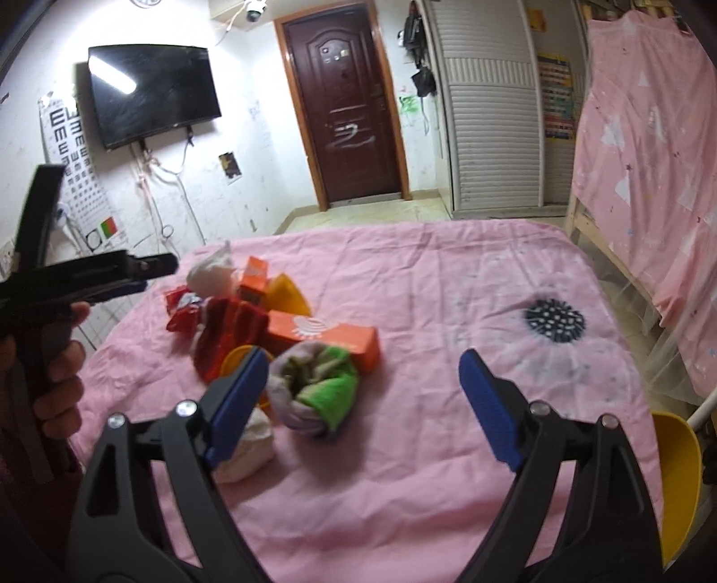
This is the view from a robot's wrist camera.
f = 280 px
Which object, the dark door at x=349, y=106 or the pink tablecloth at x=447, y=278, has more distance to the camera?
Answer: the dark door
Which object, the white wad at x=247, y=453 or the longer orange box at x=327, y=334, has more distance to the camera?
Answer: the longer orange box
Which object, the rolled grey-and-green sock at x=318, y=388 or point x=350, y=60, has more distance to the camera?
Answer: point x=350, y=60
Which object, point x=498, y=181 or point x=375, y=104, has more distance to the camera?
Answer: point x=375, y=104
